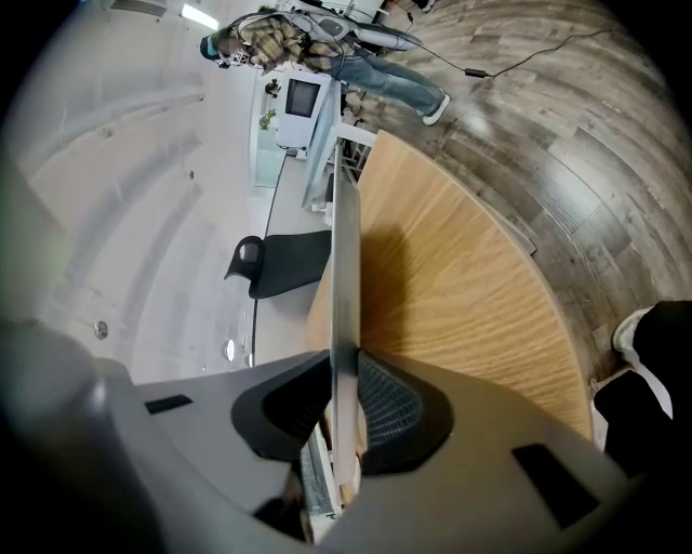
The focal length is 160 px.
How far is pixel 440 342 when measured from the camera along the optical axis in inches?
3.98

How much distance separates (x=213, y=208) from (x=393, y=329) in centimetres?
618.5

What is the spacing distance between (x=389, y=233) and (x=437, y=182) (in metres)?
0.07

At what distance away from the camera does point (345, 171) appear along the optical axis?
216.1 centimetres

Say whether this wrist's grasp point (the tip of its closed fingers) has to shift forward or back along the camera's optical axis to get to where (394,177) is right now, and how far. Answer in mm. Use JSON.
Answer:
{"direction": "forward", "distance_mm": 49}

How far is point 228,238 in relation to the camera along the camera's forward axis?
5.09m

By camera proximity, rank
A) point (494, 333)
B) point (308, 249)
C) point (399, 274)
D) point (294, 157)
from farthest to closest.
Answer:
1. point (294, 157)
2. point (308, 249)
3. point (399, 274)
4. point (494, 333)

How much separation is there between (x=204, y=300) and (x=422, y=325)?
5.68m

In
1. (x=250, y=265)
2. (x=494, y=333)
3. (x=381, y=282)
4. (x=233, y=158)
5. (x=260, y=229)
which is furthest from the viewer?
(x=260, y=229)

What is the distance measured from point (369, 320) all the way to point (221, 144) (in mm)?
5511

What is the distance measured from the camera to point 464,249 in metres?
0.09

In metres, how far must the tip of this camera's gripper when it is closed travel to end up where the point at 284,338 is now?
0.73

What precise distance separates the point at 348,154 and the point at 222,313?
18.937 feet

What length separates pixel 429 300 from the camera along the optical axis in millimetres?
114

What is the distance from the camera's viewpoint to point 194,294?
11.361 feet

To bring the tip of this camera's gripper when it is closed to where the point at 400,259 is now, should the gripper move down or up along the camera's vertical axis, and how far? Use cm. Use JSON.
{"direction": "up", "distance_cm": 6.5}

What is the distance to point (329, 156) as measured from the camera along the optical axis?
2.615 ft

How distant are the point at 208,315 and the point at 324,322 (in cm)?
549.9

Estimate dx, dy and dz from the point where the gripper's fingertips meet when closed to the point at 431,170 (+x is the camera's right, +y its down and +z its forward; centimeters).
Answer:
(7.5, -13.3, 0.2)

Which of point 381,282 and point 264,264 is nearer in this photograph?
point 381,282

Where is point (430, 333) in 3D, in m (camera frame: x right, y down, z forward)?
(0.063, 0.046, 0.110)

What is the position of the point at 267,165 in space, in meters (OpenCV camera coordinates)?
(-2.631, -3.562, 4.588)

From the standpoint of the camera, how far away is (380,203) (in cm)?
18.1

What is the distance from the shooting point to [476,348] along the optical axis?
7.6 centimetres

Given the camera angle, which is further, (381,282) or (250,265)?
(250,265)

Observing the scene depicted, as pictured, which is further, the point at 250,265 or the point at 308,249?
the point at 308,249

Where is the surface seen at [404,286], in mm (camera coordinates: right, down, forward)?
(52, 13, 141)
